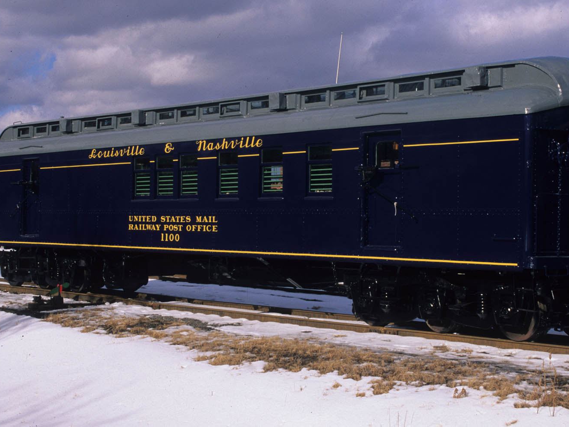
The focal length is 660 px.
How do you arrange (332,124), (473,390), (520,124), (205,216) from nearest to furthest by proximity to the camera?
(473,390)
(520,124)
(332,124)
(205,216)

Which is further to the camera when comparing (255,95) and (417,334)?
(255,95)

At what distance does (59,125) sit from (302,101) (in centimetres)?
821

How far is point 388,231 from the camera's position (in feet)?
35.4

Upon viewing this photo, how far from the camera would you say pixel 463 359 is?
28.7 feet

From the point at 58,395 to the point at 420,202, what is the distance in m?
5.87

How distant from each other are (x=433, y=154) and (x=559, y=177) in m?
1.90

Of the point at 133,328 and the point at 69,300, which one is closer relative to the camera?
the point at 133,328

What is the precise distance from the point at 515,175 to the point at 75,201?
11.0 meters

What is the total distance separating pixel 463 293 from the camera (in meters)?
10.1

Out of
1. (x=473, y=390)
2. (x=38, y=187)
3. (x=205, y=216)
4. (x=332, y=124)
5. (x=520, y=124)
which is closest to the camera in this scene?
(x=473, y=390)

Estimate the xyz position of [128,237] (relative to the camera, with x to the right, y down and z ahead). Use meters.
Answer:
(-3.52, 0.55, 15.22)

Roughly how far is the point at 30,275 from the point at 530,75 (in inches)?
547

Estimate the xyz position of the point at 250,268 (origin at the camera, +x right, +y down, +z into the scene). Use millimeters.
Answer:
(-680, 1102, 13439)

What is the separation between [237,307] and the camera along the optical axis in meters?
14.6

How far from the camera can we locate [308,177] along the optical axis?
11900mm

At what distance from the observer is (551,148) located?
369 inches

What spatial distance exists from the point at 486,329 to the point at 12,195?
13.0 m

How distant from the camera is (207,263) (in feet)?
46.8

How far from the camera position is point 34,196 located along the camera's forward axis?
57.7 ft

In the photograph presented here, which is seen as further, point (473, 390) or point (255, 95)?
point (255, 95)

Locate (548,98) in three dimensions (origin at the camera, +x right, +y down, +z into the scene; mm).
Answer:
(3769, -1635, 9270)

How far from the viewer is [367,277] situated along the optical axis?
1124cm
